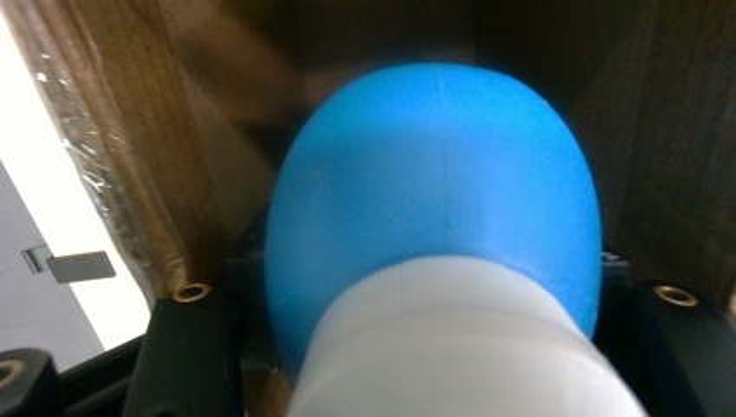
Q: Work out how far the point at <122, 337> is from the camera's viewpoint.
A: 29.1 cm
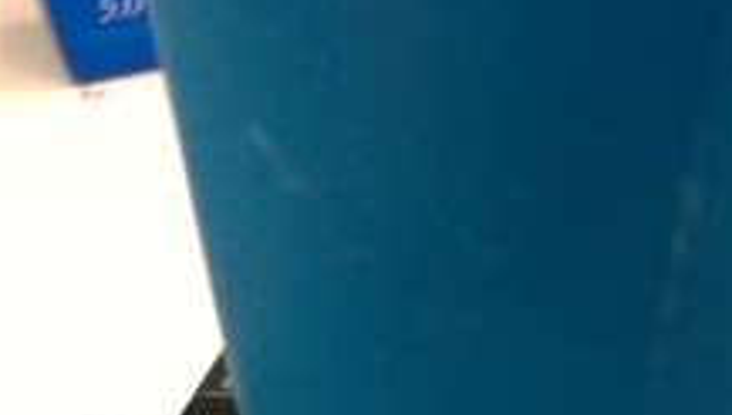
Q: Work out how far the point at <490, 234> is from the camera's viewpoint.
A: 4.0 cm
